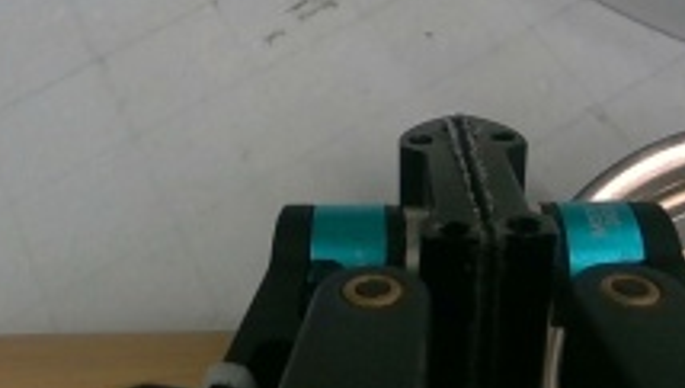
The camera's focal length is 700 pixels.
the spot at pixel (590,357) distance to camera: 0.06m
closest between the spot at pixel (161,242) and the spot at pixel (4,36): the spot at pixel (161,242)
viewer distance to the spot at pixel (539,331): 0.08m
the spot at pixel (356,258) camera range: 0.08m
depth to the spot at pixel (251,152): 0.12m
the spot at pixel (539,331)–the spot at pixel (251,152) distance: 0.06m
